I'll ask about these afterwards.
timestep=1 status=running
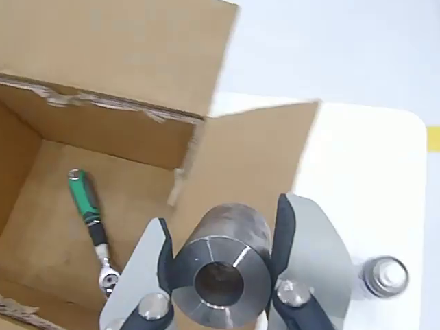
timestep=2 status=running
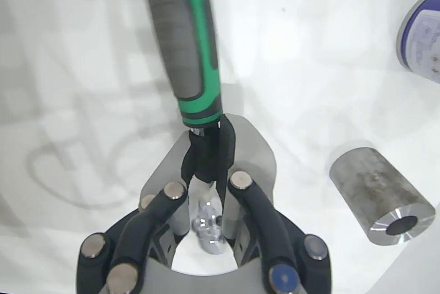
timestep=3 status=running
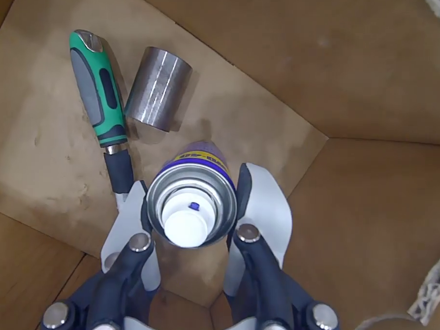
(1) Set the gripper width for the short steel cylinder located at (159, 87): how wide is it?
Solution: 3.9 cm.
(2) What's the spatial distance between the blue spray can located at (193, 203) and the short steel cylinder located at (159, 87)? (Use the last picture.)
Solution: 11.8 cm.
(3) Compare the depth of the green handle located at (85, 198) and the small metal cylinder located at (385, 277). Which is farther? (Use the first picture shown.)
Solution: The green handle.
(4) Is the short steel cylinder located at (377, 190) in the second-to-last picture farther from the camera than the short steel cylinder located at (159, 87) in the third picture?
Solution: No.
